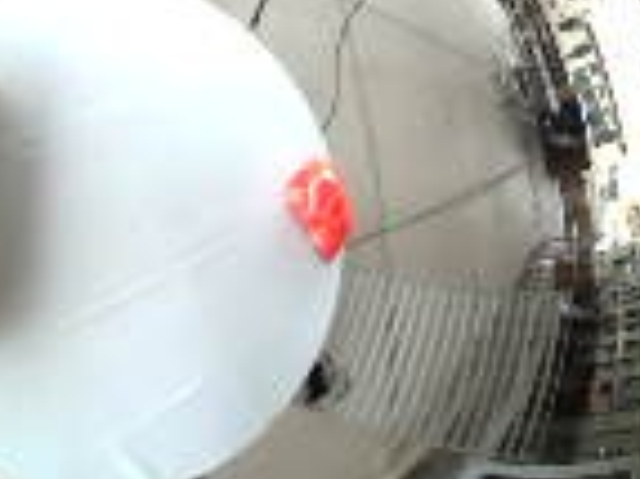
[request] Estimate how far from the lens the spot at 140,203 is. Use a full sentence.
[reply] In camera coordinates, the spot at 140,203 has a depth of 40.9 cm.
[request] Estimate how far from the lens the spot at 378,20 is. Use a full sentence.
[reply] In camera coordinates, the spot at 378,20 has a depth of 245.0 cm.
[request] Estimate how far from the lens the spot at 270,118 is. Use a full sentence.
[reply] In camera coordinates, the spot at 270,118 has a depth of 55.3 cm.
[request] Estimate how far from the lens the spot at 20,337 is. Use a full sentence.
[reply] In camera coordinates, the spot at 20,337 has a depth of 30.9 cm.
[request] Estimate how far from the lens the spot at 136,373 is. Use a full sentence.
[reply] In camera coordinates, the spot at 136,373 has a depth of 41.6 cm.
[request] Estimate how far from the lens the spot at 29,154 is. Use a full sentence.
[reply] In camera coordinates, the spot at 29,154 has a depth of 29.9 cm.
